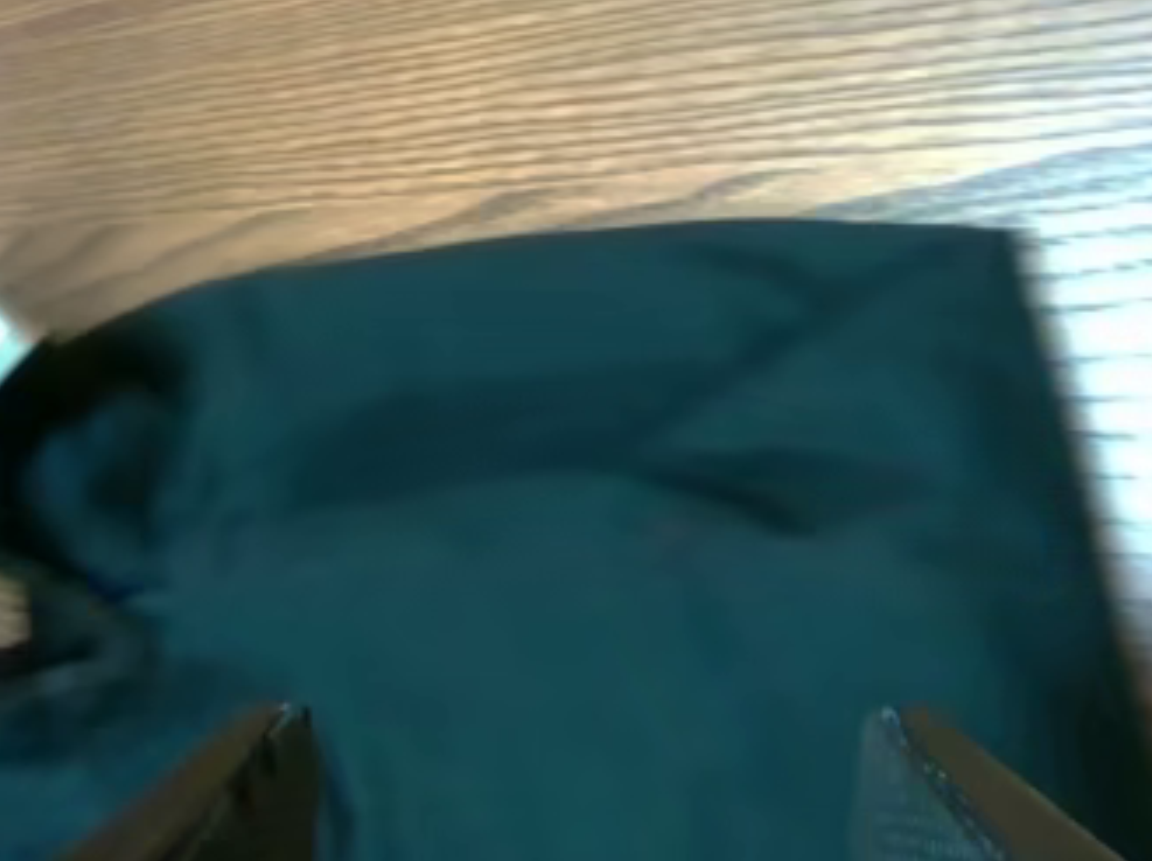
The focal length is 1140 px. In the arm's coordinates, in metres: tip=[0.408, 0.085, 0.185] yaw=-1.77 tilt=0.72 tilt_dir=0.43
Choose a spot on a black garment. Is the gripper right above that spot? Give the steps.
Black garment: at (604, 502)
Where the gripper would land: (961, 598)
Error right in the picture ≈ -0.095 m
Error up in the picture ≈ 0.022 m
Picture right, in the arm's axes = (cos(yaw), sin(yaw)) = (cos(-1.77), sin(-1.77)) = (-0.198, -0.980)
Picture up, in the arm's axes = (-sin(yaw), cos(yaw)) = (0.980, -0.198)
Move = error right × picture right + error up × picture up = -0.095 × (-0.198, -0.980) + 0.022 × (0.980, -0.198) = (0.040, 0.089) m
Goal = tip + move = (0.408, 0.085) + (0.040, 0.089) = (0.448, 0.174) m
Distance to move = √(0.040² + 0.089²) = 0.098 m
Lined up (within 0.02 m)? 0.098 ≥ 0.02, so no
